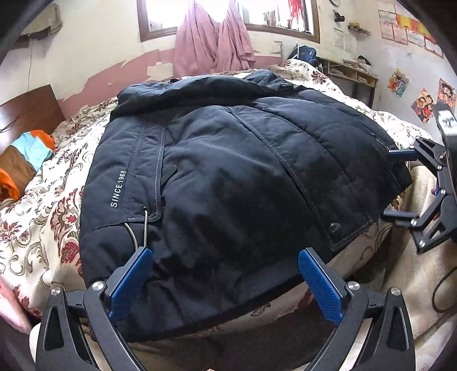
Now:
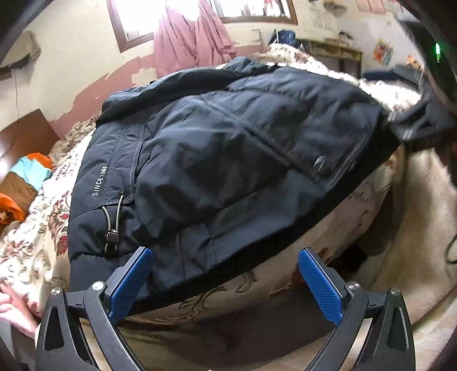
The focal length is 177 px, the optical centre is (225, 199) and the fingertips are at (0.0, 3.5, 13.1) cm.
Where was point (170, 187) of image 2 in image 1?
[210, 220]
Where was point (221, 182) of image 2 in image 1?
[258, 223]
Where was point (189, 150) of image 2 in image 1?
[229, 180]
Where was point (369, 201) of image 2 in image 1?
[372, 238]
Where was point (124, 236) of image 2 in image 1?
[152, 262]
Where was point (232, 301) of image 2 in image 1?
[245, 323]
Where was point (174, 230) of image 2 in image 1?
[209, 262]
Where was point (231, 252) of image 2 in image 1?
[261, 291]
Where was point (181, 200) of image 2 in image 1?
[220, 235]
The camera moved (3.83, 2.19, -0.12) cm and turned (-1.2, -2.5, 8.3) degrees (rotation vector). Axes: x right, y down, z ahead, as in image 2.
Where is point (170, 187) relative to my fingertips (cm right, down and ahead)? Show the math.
In image 1: (210, 220)
Lens distortion: small
Corrected for the turn = (210, 220) rotated by (1.2, 2.5, -8.3) degrees = (221, 218)
Disparity in x = 221 - 170 = 51 px
Pixels from centre = 221 - 225 = -4 px
Depth = (focal length * move right - pixels from centre * move ahead) / disparity = (177 * 3.83 - (-4) * (-0.12)) / 51 = (677.91 - 0.48) / 51 = 677.43 / 51 = 13.3 cm
Right of the camera ~ -4.3 cm
Down from the camera ~ -0.9 cm
Offset = (right, down, depth) - fingertips = (-4.3, -0.9, 13.3) - (0.0, 3.5, 13.1) = (-4.3, -4.4, 0.2) cm
Would closing now pinch that exact spot? no
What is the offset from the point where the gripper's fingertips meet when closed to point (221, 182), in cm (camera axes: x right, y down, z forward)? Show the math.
In image 1: (258, 223)
Lens distortion: small
Corrected for the turn = (258, 223) rotated by (1.2, 2.5, -8.3) degrees = (269, 214)
Disparity in x = 269 - 221 = 48 px
Pixels from centre = 269 - 225 = 44 px
Depth = (focal length * move right - pixels from centre * move ahead) / disparity = (177 * 3.83 - 44 * (-0.12)) / 48 = (677.91 - (-5.28)) / 48 = 683.19 / 48 = 14.2 cm
Right of the camera = (x - centre x) * depth / focal length = (221 - 225) * 14.2 / 177 = -0.3 cm
Down from the camera = (y - centre y) * depth / focal length = (182 - 199) * 14.2 / 177 = -1.4 cm
Offset = (right, down, depth) - fingertips = (-0.3, -1.4, 14.2) - (0.0, 3.5, 13.1) = (-0.3, -4.9, 1.1) cm
Would closing now pinch that exact spot? no
